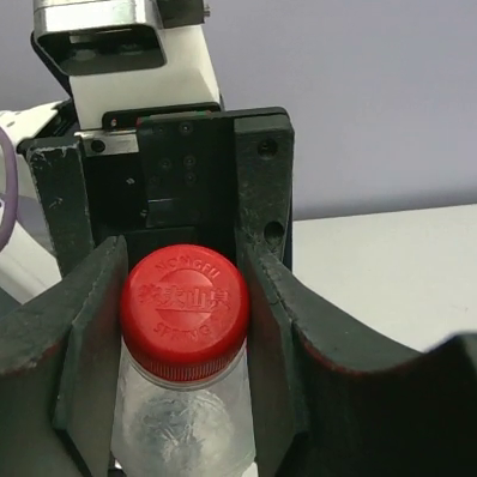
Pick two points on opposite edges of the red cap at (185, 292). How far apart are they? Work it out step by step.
Real size ≈ 3.2 cm
Edges: (185, 245), (185, 381)
Size in the image = 381 - 245 = 136 px
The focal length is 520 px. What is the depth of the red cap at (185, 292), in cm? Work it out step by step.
Distance = focal length · real size / size in the image = 520 · 3.2 / 136 = 12.2 cm
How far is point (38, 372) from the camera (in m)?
0.064
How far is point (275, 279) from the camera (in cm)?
11.1
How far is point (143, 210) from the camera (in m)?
0.223
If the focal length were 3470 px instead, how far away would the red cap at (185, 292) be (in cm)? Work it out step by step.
Distance = focal length · real size / size in the image = 3470 · 3.2 / 136 = 81.6 cm
